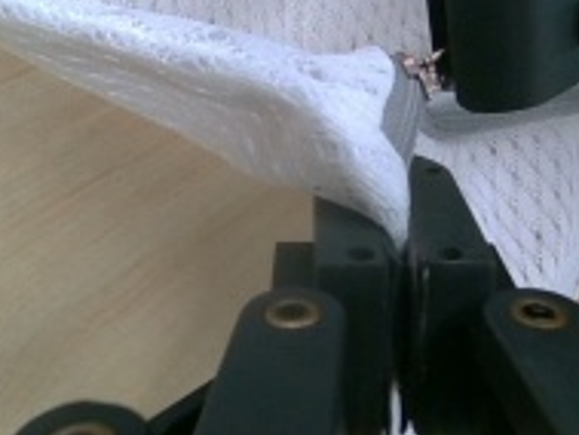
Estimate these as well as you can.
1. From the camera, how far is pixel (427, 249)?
about 3.1 in
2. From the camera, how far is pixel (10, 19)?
about 3.5 in
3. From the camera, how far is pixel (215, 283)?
about 5.6 in
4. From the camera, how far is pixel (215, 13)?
about 6.2 in
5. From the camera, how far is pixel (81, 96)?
about 5.2 in
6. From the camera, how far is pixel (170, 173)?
about 5.6 in
